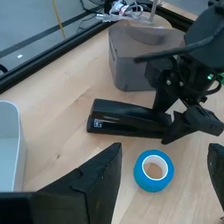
What depth would a depth sensor at the camera report for the black stapler near x=124, y=119?
Answer:
34.4 cm
Which one's nearer, pixel x=203, y=81 or pixel x=22, y=82?
Answer:
pixel x=203, y=81
Estimate the real-world distance between pixel x=22, y=82 and the black stapler near x=124, y=119.
Answer:
22.5 cm
How far into the scene is pixel x=110, y=198, counting from the camera?
Answer:
8.5 cm
What distance separates pixel x=104, y=208 from the camera?
Answer:
7.7 cm
